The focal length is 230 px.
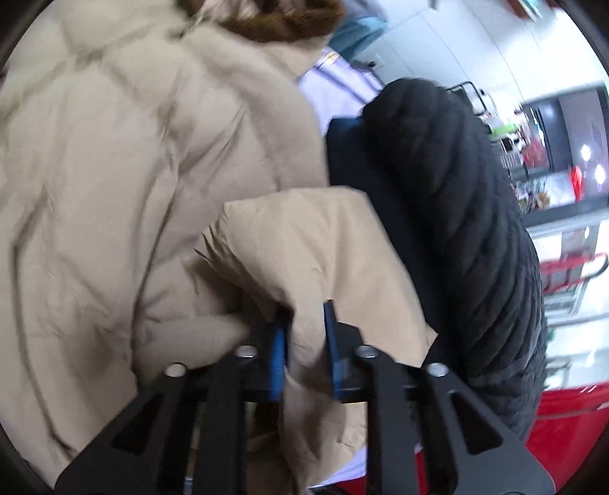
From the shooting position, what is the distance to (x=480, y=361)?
143 millimetres

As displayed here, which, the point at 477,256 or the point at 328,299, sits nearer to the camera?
the point at 328,299

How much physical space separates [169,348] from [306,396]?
0.226 ft

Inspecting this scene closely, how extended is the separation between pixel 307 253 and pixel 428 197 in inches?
4.34

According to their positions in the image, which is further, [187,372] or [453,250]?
[453,250]

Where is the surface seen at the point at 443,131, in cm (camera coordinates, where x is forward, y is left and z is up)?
(15.0, -11.5, 9.3)

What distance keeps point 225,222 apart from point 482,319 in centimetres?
19.7

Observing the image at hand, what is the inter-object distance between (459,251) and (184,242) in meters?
0.183

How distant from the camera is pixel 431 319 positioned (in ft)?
0.530

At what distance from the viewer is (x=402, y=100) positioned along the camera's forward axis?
156 millimetres

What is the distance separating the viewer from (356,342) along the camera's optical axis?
0.081 meters

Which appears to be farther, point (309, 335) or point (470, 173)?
point (470, 173)

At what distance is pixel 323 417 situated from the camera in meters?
0.080

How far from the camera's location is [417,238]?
16.7 centimetres

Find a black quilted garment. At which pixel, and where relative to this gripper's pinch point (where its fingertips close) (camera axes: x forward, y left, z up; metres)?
[476,229], offset (0.015, -0.133, 0.049)

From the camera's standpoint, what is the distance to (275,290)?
3.67 inches

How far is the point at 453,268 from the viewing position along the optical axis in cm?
14.7

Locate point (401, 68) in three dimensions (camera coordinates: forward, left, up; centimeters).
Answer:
(95.4, -55.5, 100.3)
